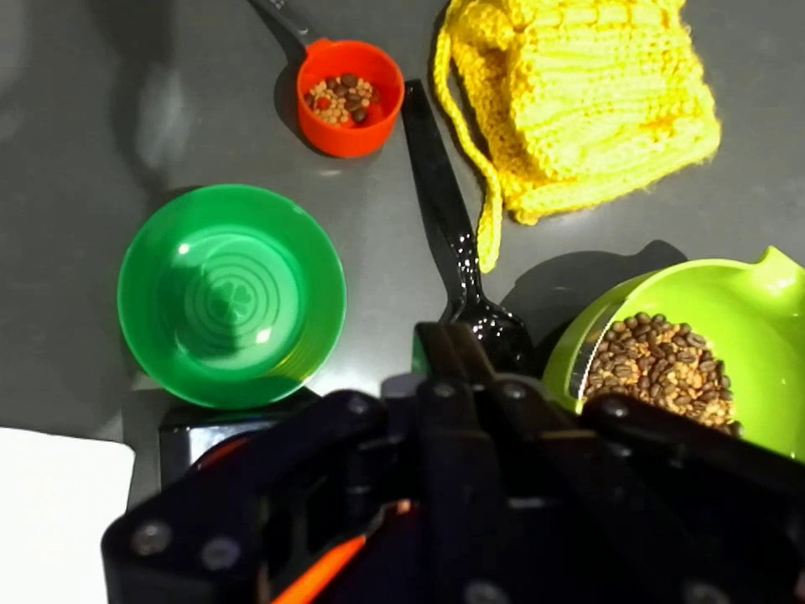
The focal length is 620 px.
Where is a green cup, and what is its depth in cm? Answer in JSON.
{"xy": [231, 294], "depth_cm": 36.8}
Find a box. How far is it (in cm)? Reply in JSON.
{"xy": [176, 449], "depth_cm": 28.9}
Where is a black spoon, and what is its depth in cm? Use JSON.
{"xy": [439, 185], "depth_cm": 39.4}
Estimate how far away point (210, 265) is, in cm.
36.6
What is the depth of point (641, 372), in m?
0.414
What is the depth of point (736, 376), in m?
0.413
